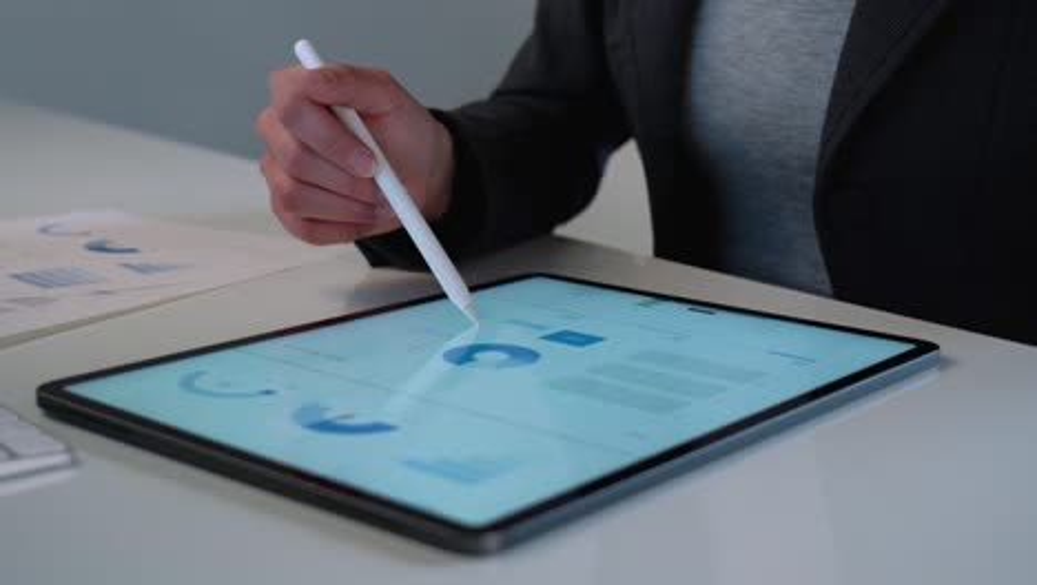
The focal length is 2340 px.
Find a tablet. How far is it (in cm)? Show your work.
Location: (484, 402)
Opposite edges: (45, 408), (936, 355)
Size in the image = sqrt((936 - 45)^2 + (408 - 355)^2) = 893 px
True size ≈ 32.5 cm
Distance = focal length * true size / size in the image = 2340 * 32.5 / 893 = 85.2 cm
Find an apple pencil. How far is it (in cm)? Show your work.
Location: (399, 200)
Opposite edges: (300, 40), (477, 322)
Size in the image = sqrt((477 - 300)^2 + (322 - 40)^2) = 333 px
True size ≈ 14.2 cm
Distance = focal length * true size / size in the image = 2340 * 14.2 / 333 = 99.8 cm
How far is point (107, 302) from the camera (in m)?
1.02
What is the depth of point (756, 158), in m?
1.27
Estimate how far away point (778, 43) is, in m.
1.26
